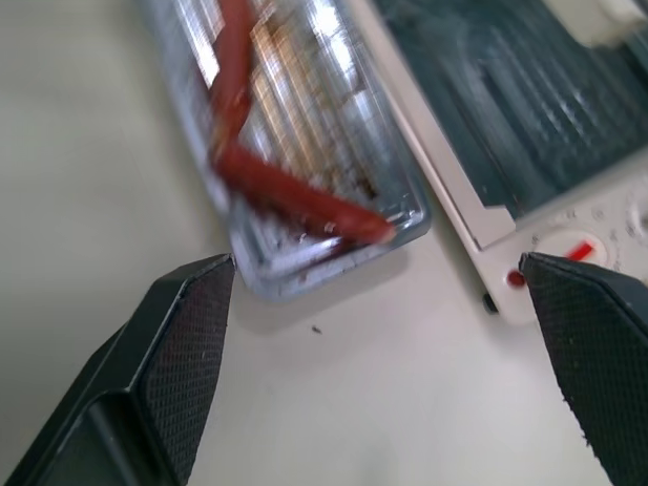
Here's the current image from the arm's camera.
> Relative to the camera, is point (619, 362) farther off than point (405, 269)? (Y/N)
N.
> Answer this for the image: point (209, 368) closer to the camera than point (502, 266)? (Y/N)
Y.
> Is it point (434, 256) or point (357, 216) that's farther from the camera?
Point (434, 256).
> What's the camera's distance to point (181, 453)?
7 cm.
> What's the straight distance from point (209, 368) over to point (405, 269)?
23 cm.
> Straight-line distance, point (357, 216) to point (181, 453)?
15 cm.
